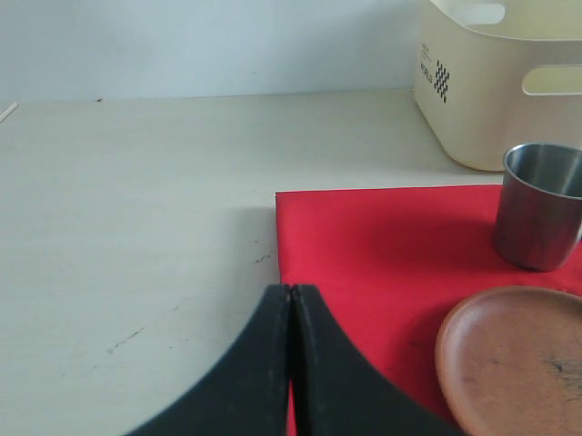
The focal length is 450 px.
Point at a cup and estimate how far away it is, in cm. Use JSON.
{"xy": [538, 224], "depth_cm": 32.4}
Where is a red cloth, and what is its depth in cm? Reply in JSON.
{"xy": [393, 256], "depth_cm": 36.5}
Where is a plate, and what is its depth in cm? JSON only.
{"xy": [510, 342], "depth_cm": 28.8}
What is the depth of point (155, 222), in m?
0.43
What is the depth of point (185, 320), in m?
0.33
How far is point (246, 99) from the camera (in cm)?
65.4
